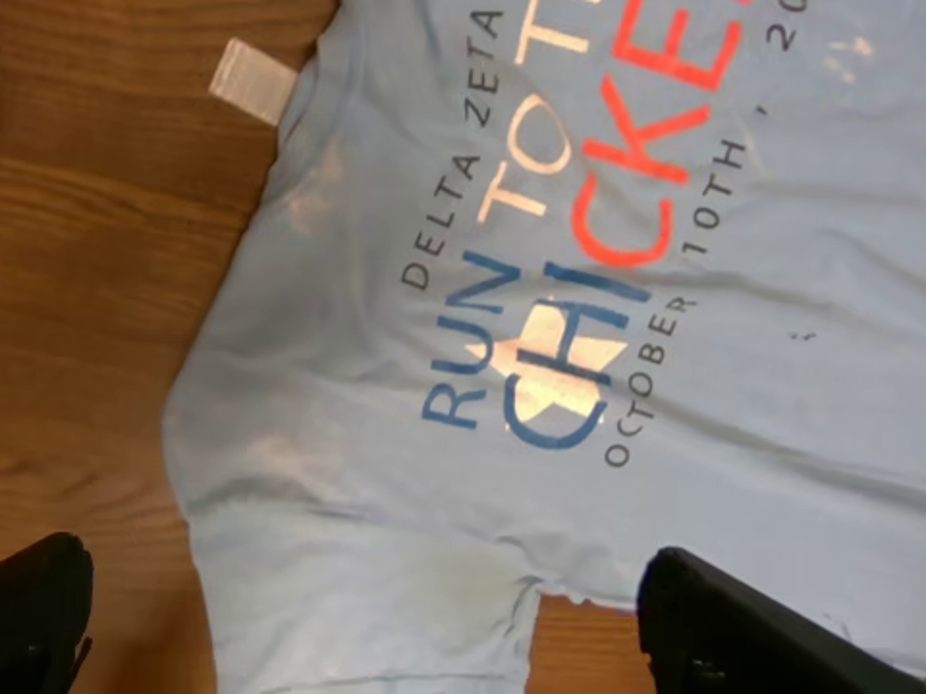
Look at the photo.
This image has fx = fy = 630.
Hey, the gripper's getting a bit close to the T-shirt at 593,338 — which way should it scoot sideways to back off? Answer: left
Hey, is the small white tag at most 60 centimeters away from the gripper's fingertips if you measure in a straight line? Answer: yes
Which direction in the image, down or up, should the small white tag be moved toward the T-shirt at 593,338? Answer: down
